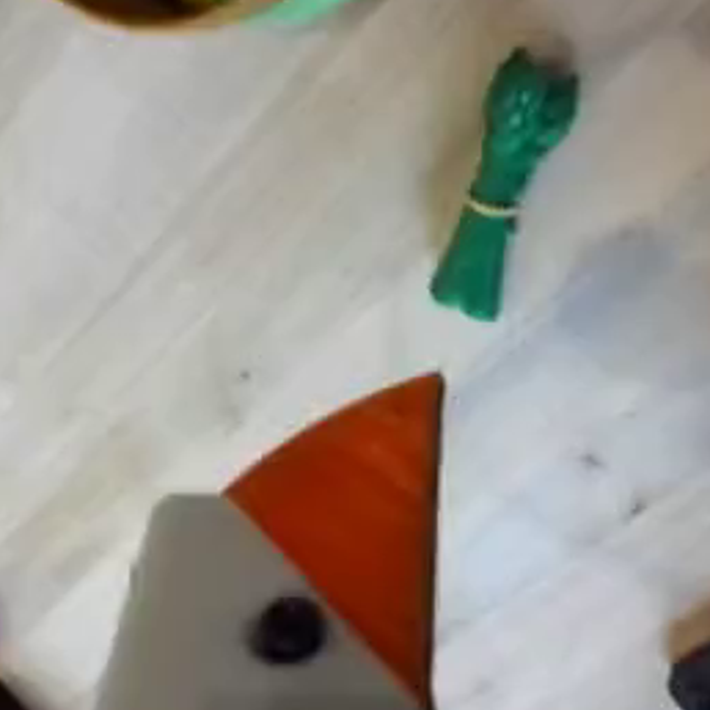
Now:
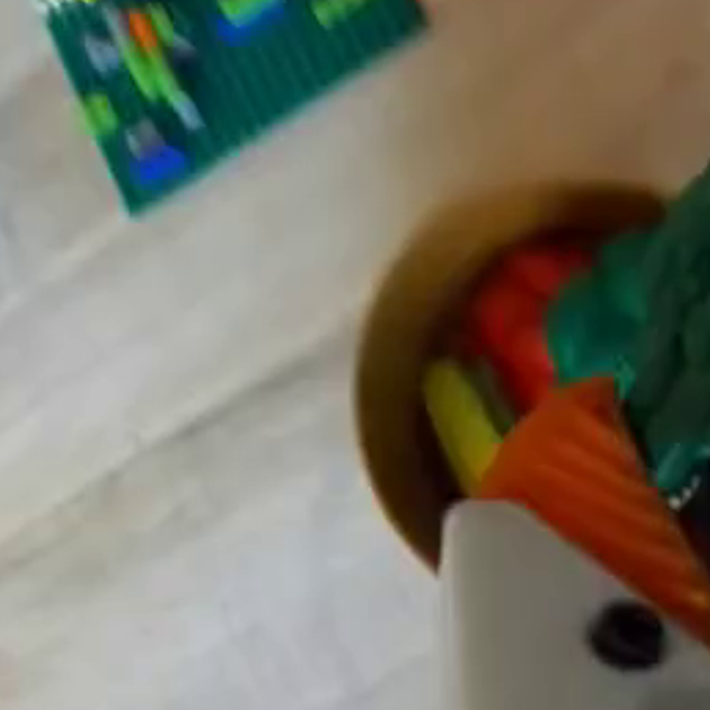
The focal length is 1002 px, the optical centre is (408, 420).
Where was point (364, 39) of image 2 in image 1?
out of view
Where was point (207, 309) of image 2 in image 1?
out of view
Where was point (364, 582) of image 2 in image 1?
[142, 122]
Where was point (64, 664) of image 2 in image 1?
out of view
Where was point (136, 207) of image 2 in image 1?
out of view
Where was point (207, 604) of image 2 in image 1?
[30, 193]
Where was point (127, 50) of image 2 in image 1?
out of view
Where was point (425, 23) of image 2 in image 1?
out of view
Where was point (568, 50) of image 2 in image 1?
out of view
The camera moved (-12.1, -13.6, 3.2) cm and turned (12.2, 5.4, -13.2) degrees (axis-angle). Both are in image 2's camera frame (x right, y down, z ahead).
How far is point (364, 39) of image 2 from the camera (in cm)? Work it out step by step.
Same point in image 1: out of view, so can't triangulate
Estimated depth ≈ 43.0 cm
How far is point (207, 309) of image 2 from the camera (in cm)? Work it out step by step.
Same point in image 1: out of view, so can't triangulate
Estimated depth ≈ 46.2 cm
